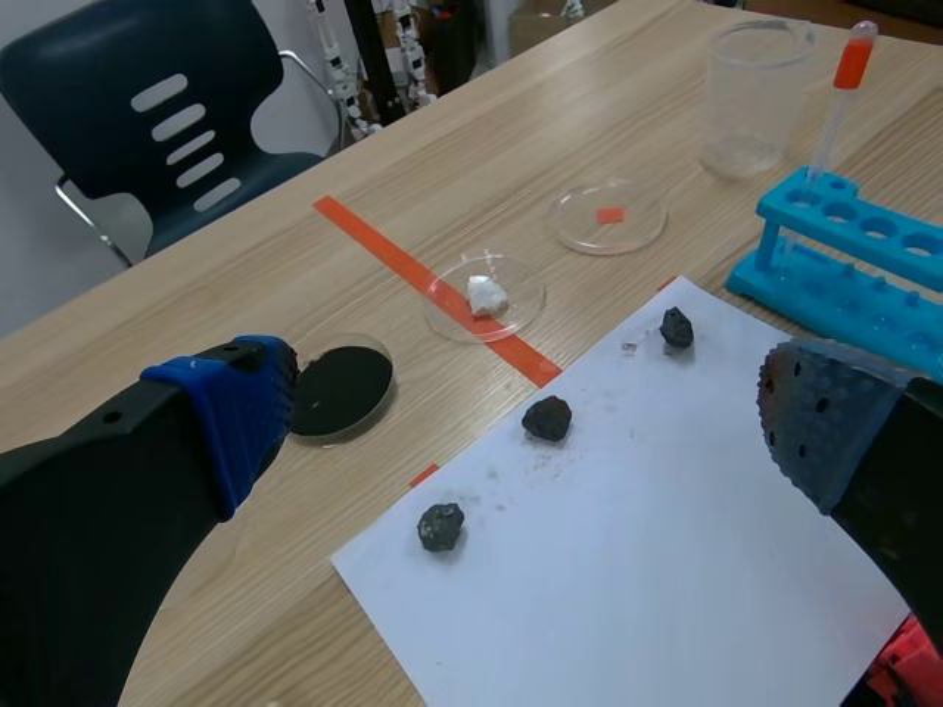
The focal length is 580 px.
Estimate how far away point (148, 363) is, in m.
0.450
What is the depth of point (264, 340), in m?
0.101
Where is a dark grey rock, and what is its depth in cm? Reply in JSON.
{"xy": [439, 523], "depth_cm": 30.3}
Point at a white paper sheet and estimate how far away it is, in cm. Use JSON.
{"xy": [643, 563], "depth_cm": 28.9}
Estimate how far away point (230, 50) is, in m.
1.067
